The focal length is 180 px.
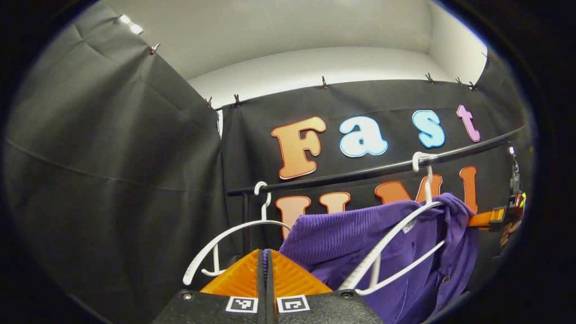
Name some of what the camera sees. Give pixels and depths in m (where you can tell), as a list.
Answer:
- white hanger (383, 245)
- white ceiling (272, 24)
- black rail (355, 173): 0.272 m
- purple shirt (355, 234)

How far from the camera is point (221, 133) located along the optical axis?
3.322ft

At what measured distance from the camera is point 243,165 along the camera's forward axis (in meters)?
0.91

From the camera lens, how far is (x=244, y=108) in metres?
1.04

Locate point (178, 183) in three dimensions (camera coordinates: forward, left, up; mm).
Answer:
(554, 400, -91)

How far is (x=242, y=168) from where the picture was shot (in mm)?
905

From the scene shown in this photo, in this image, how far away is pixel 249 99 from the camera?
3.449 feet

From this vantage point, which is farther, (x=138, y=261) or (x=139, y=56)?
(x=139, y=56)

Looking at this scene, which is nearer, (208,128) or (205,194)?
(205,194)

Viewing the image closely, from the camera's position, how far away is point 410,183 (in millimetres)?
647

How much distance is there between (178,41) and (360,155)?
8.599 feet

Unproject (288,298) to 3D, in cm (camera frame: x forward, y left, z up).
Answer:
(6.0, -0.3, -7.3)

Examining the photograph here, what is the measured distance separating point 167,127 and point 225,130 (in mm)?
464

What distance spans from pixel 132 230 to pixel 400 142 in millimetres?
1092

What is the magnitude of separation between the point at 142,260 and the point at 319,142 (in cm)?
89.0

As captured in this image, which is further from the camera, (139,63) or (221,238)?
(139,63)

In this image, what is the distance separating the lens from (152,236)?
0.36 metres

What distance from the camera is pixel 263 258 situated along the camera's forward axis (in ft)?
0.36
